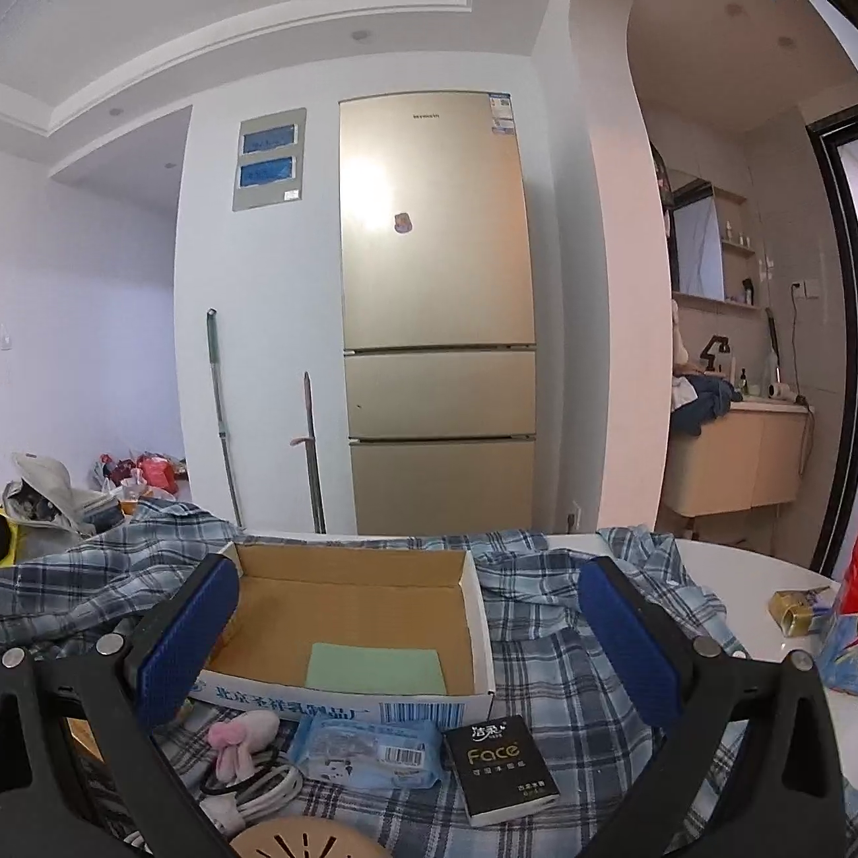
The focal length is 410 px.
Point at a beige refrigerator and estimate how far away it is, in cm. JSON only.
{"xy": [433, 218], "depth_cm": 96.8}
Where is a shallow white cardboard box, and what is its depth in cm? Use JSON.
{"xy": [232, 692], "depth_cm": 20.1}
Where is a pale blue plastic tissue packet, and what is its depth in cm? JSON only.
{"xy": [342, 752], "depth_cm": 16.7}
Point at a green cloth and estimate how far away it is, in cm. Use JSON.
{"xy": [334, 668], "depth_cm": 24.8}
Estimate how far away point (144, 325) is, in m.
2.815
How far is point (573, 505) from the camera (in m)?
1.430
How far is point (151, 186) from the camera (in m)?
2.232
